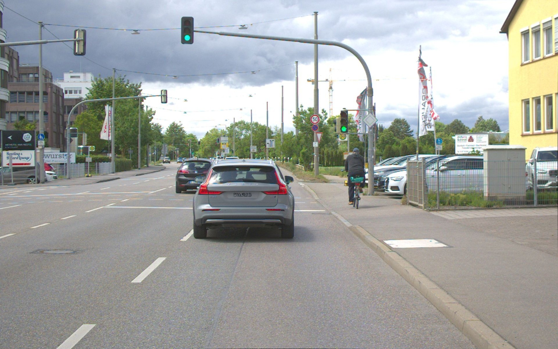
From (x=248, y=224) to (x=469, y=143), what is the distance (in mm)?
51090

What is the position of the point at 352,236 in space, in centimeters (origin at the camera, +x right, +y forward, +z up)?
(152, 2003, -131)

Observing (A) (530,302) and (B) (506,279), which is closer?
(A) (530,302)

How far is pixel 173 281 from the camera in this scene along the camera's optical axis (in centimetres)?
1251

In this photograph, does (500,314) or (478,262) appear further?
(478,262)

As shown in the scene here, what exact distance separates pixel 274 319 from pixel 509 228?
36.8 feet

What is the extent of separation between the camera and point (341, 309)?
411 inches

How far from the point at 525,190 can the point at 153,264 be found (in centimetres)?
1669

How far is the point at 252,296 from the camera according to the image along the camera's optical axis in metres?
11.3

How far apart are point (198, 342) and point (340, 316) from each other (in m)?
1.88

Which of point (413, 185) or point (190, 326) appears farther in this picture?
point (413, 185)

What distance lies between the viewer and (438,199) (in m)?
28.9

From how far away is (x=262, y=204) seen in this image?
56.1 feet

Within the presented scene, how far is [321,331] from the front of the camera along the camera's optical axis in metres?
8.95

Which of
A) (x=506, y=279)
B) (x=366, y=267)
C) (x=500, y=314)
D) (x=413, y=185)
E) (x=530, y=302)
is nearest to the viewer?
(x=500, y=314)

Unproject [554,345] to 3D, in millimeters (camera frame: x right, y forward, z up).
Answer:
(2169, 7788, -1356)

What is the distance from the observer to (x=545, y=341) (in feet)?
26.2

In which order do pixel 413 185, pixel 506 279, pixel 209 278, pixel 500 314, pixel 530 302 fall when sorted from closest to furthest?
pixel 500 314
pixel 530 302
pixel 506 279
pixel 209 278
pixel 413 185

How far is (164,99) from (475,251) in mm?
57561

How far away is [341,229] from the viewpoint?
22.4 m

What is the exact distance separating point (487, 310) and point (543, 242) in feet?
24.7

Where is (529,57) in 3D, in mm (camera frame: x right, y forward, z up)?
(12204, 48129, 5442)

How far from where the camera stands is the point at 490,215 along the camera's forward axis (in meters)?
24.7
